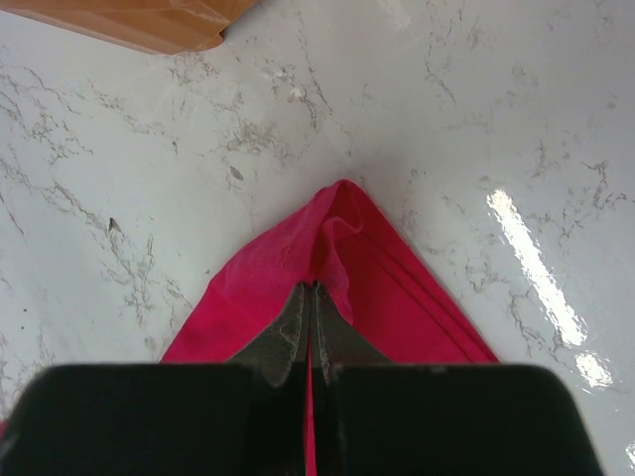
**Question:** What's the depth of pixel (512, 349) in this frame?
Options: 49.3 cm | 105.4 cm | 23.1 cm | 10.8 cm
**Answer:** 23.1 cm

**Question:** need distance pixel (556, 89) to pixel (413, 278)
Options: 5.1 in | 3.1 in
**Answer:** 5.1 in

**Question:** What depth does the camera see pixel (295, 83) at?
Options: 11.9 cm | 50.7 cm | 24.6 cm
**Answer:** 24.6 cm

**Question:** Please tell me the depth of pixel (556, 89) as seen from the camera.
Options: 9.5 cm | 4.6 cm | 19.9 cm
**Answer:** 19.9 cm

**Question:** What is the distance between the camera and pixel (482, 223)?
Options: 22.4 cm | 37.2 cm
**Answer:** 22.4 cm

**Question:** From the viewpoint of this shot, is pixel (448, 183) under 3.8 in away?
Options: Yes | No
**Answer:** No

